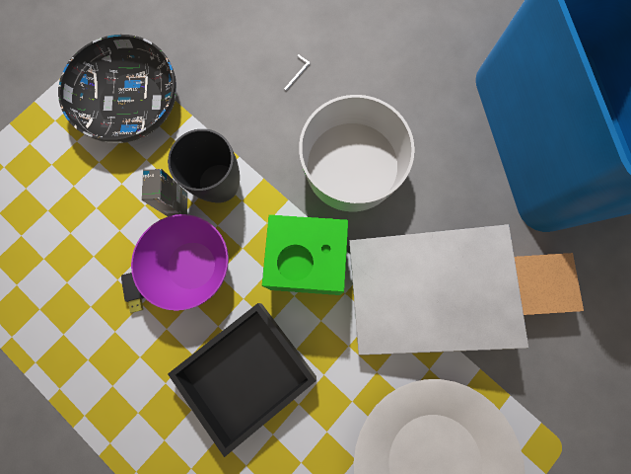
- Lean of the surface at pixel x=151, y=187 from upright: 90 deg
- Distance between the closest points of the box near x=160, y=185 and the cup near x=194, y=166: 0.6 centimetres
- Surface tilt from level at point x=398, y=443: 1 deg
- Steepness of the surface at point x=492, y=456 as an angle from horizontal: 25 deg
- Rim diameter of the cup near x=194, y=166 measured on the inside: 5.6 centimetres
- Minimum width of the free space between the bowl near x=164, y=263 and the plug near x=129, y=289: 1.9 centimetres
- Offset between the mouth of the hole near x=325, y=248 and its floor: 0.4 centimetres
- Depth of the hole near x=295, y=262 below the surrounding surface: 1.1 centimetres
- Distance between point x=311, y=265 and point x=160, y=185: 15.3 centimetres
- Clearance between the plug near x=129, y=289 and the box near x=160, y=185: 6.3 centimetres
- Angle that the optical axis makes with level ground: 79 deg
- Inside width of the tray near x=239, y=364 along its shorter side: 8.0 centimetres
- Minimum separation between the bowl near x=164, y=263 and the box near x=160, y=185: 0.6 centimetres
